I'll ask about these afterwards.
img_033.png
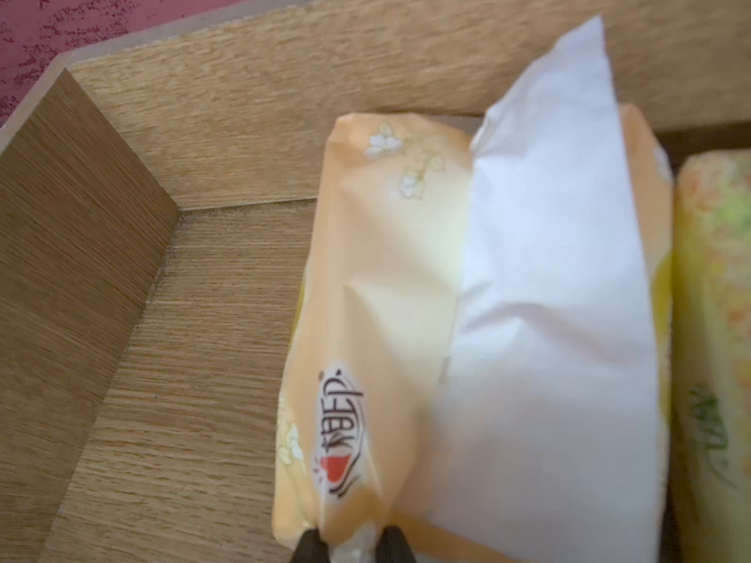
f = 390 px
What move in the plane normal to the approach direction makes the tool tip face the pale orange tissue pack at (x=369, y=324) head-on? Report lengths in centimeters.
Right 0.5 cm and up 4.3 cm.
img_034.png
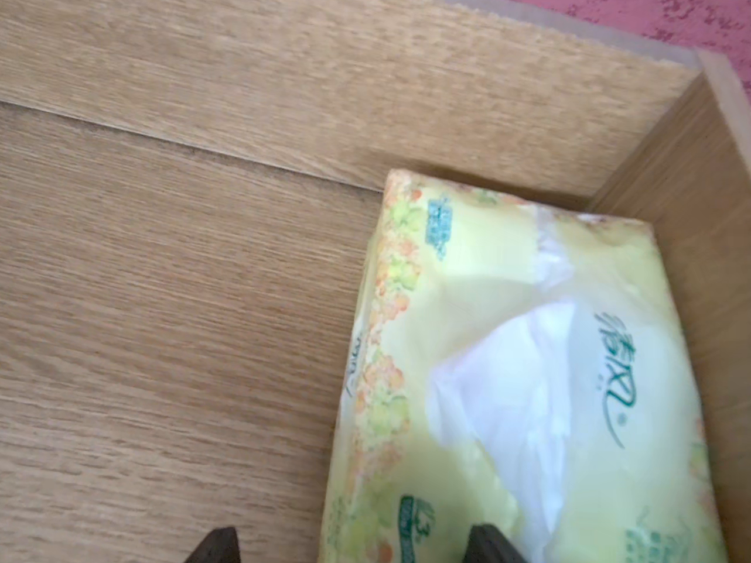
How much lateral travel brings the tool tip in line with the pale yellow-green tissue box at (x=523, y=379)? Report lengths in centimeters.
Right 4.3 cm.
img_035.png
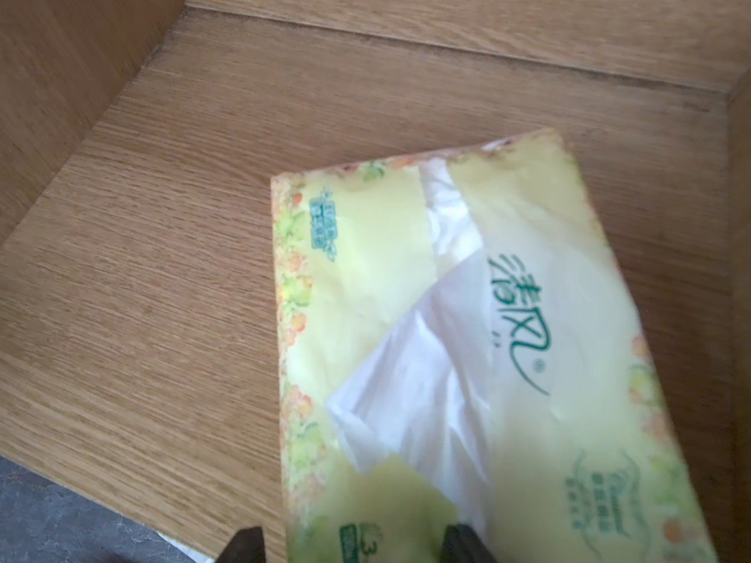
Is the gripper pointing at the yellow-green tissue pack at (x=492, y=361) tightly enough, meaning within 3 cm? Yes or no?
No.
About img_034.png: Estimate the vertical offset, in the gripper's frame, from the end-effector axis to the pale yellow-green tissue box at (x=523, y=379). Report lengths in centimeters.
Up 3.3 cm.
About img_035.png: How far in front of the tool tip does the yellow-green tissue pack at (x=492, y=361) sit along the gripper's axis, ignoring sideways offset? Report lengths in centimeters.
Roughly 2.7 cm.
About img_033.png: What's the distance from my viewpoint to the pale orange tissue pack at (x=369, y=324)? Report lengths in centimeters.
Roughly 10.2 cm.
